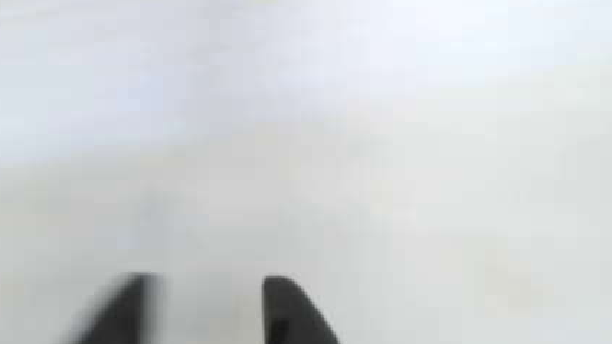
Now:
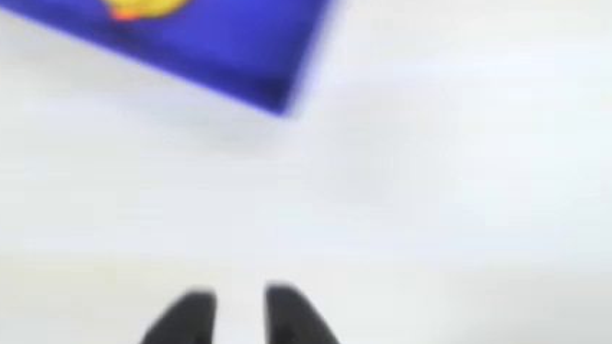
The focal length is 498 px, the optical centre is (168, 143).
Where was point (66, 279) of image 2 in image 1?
out of view
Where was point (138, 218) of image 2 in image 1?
out of view
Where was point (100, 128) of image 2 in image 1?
out of view
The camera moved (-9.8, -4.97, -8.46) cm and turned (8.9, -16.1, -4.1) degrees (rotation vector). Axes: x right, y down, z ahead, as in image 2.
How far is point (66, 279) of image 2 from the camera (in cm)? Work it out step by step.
Same point in image 1: out of view, so can't triangulate
Depth by eye ≈ 30.6 cm
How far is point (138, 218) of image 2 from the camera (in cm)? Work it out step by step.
Same point in image 1: out of view, so can't triangulate
Depth by eye ≈ 29.3 cm
